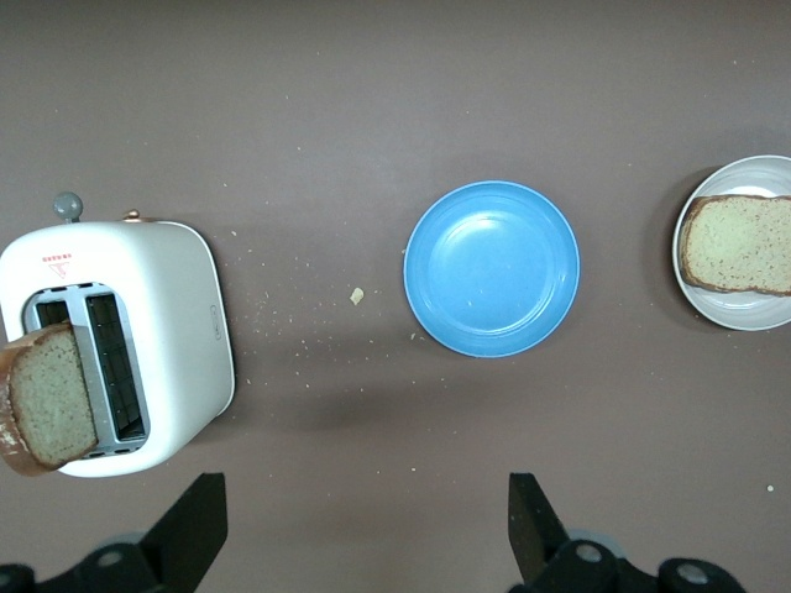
### Starting at the gripper's fingertips, how far do you go along each camera axis (x forward, y right, z down) to get to the toaster? Answer in metres as x, y, z.
(0.230, -0.211, -0.079)

### Where does the top bread slice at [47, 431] lie, in metres, relative to the point between the gripper's closed fingertips? Use camera axes x forward, y right, z down.
(0.195, -0.256, 0.036)

